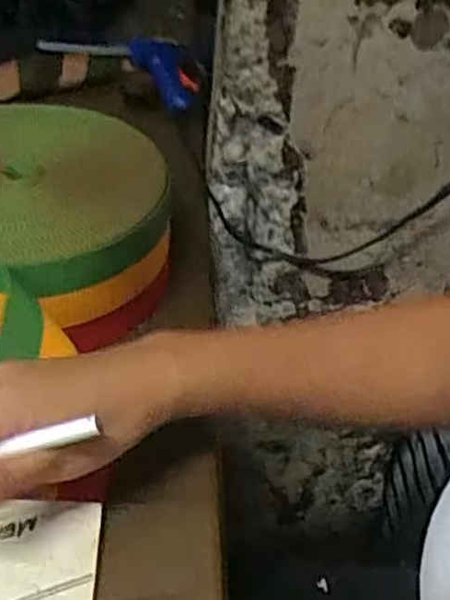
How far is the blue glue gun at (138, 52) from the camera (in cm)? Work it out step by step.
Opposite edges: (38, 40), (188, 109)
True size ≈ 16.9 cm
Size in the image = √((188 - 38)² + (109 - 40)²) = 165 px
Focal length ≈ 730 px
Depth = focal length × true size / size in the image = 730 × 16.9 / 165 = 74.8 cm
